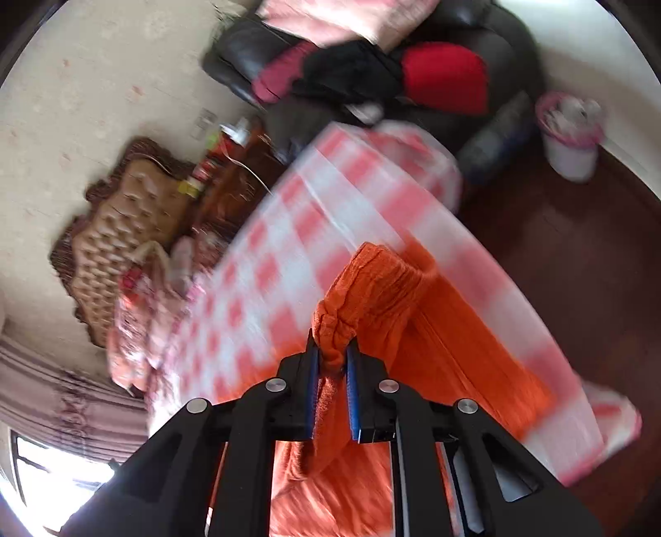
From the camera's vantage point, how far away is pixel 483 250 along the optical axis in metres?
0.193

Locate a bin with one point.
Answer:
(571, 136)

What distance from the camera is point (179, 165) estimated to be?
114.0 centimetres

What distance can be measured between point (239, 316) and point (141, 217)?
1324mm

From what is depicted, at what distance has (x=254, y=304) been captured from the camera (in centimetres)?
41.2

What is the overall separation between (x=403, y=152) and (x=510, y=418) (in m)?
0.490

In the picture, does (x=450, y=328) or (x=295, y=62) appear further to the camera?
(x=295, y=62)

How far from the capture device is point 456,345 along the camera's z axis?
0.178m

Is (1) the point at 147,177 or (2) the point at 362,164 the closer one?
(2) the point at 362,164

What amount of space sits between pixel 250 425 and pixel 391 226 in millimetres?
245

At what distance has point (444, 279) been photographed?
204mm

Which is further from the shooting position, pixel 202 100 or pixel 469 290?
pixel 202 100

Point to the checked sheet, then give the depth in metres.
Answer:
(288, 247), 0.388 metres

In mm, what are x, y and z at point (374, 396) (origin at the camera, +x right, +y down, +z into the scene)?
(13, 38, 74)

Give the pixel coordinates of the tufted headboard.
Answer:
[120, 223]

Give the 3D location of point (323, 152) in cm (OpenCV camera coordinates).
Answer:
(-1.7, -21.2, 40.8)

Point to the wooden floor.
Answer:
(578, 269)

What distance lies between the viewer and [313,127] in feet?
1.764

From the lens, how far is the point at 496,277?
0.588ft

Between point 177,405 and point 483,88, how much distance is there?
161.9cm

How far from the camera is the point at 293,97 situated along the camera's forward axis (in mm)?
612

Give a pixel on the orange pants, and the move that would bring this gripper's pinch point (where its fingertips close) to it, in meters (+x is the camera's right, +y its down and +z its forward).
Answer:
(454,330), offset (0.095, 0.007, 0.054)
